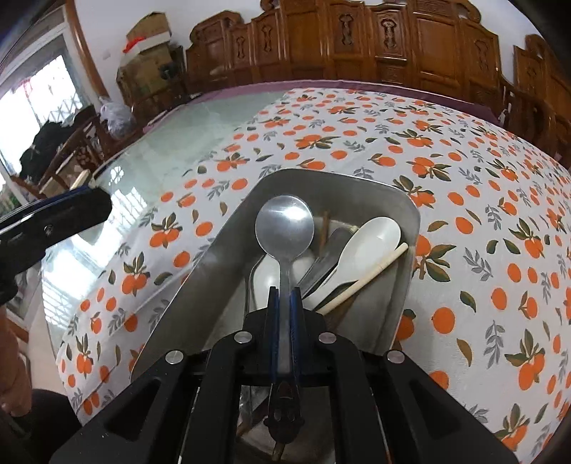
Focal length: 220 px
Input: Need depth of the metal spoon @ [284, 224] from the camera.
A. 0.152m B. 0.077m C. 0.039m D. 0.301m
Output: A. 0.152m
Input: which of the point at [206, 222] and the steel tray @ [228, 246] does the camera see from farther away
A. the point at [206, 222] B. the steel tray @ [228, 246]
Output: A. the point at [206, 222]
Input: How much distance separates the camera from the pale chopstick @ [371, 275]?
A. 1.258m B. 0.603m C. 0.289m D. 0.139m
Output: D. 0.139m
Input: which is nearer, the point at [426, 367] or the point at [141, 89]
A. the point at [141, 89] B. the point at [426, 367]
Output: B. the point at [426, 367]
Input: For this image, determine the depth of the point at [286, 183].
A. 0.180m B. 0.087m
Output: A. 0.180m
